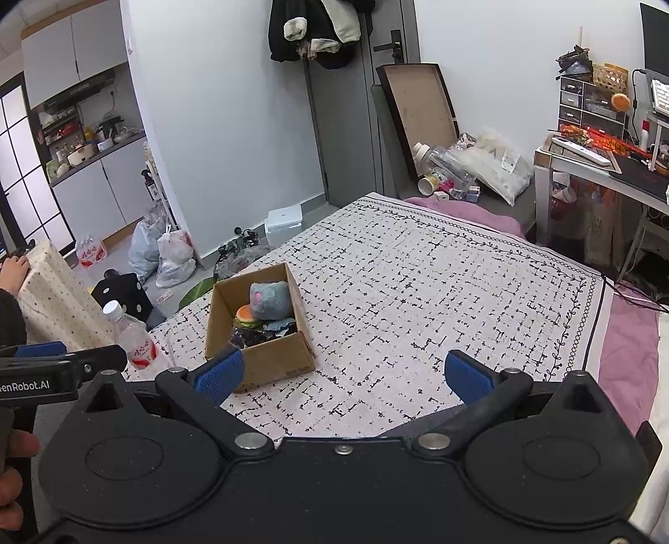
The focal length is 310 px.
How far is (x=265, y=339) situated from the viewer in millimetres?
554

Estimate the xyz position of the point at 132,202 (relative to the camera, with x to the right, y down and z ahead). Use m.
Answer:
(-1.774, -0.619, 2.138)

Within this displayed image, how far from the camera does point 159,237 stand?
4.995ft

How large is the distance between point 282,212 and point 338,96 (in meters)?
0.728

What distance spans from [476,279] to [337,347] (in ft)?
1.020

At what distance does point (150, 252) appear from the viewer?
60.45 inches

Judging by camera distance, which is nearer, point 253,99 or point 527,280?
point 527,280

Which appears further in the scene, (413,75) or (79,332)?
(413,75)

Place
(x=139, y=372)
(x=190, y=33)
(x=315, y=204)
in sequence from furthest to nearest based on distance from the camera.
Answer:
(x=315, y=204) > (x=190, y=33) > (x=139, y=372)

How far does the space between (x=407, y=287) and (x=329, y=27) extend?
47.32 inches

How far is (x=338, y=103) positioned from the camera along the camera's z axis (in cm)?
152.0

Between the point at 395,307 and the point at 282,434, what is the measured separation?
0.308m

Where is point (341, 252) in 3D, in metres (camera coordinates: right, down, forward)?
(-0.005, -0.056, 0.745)

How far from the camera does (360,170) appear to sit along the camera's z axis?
1686 mm

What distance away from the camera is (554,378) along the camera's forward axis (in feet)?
1.273

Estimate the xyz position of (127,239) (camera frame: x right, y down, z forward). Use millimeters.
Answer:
(-1819, -309, 2156)

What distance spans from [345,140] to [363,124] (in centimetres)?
19.0

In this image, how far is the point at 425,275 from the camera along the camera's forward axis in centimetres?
63.5

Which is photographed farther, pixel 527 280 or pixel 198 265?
pixel 198 265

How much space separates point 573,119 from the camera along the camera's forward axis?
64.1 cm

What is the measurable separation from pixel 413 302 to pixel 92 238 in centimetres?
256.6

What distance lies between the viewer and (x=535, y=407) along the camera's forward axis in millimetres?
74

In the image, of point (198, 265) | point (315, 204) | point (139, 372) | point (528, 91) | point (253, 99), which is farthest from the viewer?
point (315, 204)
